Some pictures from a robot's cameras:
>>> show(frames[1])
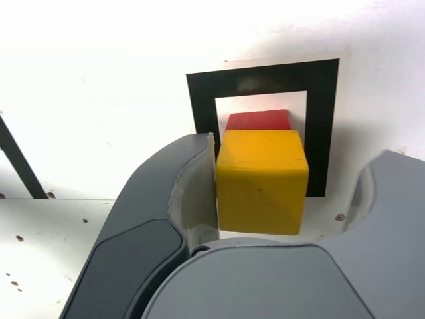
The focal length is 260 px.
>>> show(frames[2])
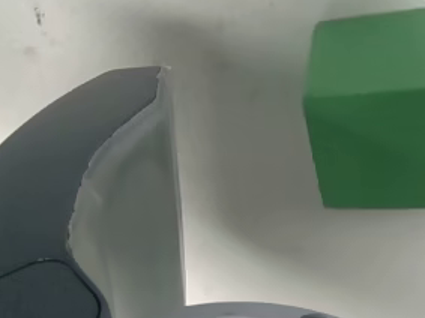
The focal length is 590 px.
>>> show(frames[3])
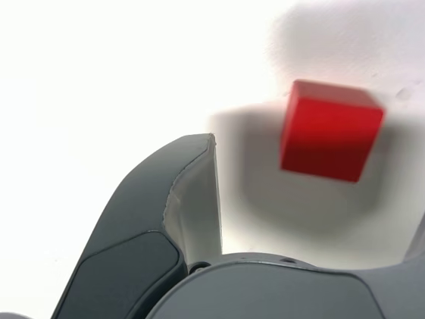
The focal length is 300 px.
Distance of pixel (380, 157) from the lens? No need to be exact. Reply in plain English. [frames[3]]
Looks like 18 centimetres.

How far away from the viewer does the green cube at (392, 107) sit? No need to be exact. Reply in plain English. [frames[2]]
Close to 14 centimetres.

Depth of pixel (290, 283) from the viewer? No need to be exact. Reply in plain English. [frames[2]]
Estimated at 26 centimetres.

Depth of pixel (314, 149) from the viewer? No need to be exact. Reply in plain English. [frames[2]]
Maybe 16 centimetres.

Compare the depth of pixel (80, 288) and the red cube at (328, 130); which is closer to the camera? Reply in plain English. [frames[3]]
That's pixel (80, 288).

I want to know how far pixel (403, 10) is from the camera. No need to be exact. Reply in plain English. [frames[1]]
Looks like 14 centimetres.

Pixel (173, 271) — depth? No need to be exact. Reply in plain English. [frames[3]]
It's roughly 7 centimetres from the lens.

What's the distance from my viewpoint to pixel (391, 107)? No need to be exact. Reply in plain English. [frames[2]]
14 centimetres or so.

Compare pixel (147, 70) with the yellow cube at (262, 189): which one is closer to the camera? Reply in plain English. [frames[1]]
the yellow cube at (262, 189)

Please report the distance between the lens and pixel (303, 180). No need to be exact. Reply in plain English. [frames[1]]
That's 11 centimetres.

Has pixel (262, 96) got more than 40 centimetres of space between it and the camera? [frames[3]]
no

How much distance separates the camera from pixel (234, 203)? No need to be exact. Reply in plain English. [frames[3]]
The camera is 21 centimetres from pixel (234, 203).

